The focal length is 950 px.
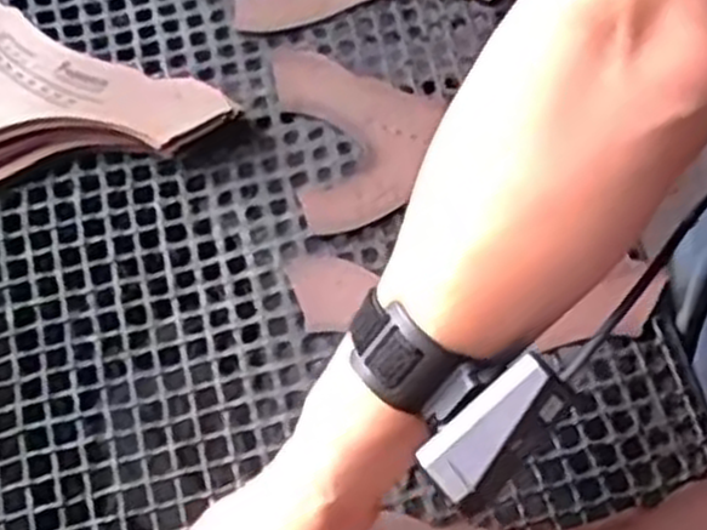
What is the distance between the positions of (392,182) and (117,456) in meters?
0.25

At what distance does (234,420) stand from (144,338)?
85 mm

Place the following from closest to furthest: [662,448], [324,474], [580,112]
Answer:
[580,112]
[324,474]
[662,448]

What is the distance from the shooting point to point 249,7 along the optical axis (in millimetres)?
751

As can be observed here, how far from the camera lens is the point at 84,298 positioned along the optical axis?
640mm

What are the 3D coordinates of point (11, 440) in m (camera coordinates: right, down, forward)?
(-0.205, 0.108, 0.594)

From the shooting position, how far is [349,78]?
709 mm

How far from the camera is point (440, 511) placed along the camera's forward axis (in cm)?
54.7

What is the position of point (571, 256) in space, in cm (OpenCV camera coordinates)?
(9.0, -0.3, 38.7)

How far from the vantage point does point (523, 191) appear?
370mm

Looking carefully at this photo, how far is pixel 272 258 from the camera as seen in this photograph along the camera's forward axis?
25.27 inches

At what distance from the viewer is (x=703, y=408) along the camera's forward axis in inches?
22.12

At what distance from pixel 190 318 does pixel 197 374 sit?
4.1 cm

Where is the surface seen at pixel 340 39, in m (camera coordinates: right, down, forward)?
(-0.007, -0.164, 0.729)

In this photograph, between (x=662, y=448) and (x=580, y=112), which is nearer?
(x=580, y=112)

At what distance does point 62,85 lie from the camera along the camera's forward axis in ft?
2.21

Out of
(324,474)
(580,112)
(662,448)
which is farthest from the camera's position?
(662,448)

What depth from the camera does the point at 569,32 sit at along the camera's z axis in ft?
1.16

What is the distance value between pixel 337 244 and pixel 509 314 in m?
0.26

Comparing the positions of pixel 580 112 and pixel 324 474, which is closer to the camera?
pixel 580 112

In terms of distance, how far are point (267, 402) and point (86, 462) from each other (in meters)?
0.11

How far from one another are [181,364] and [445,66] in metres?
0.29
